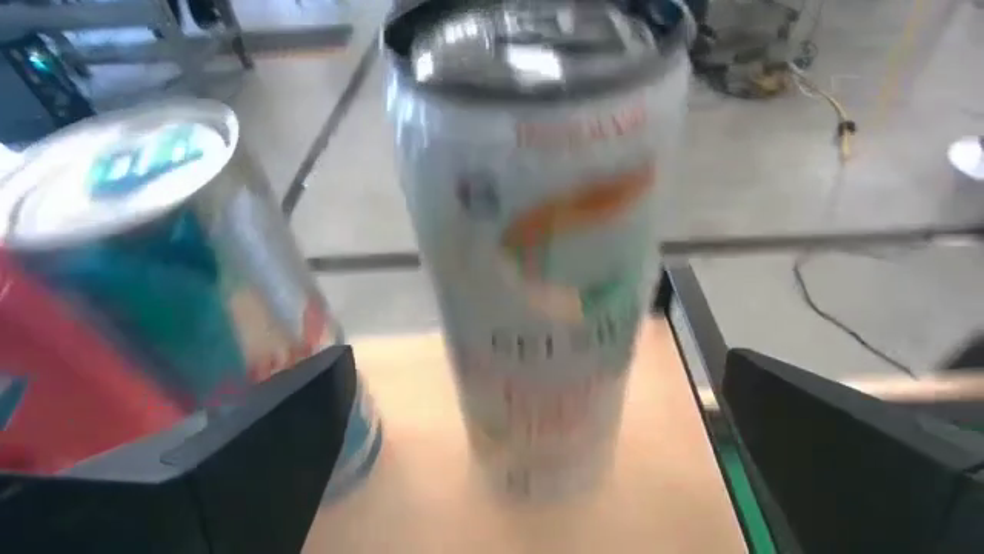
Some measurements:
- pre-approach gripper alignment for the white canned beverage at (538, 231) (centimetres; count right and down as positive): -0.3, -3.4
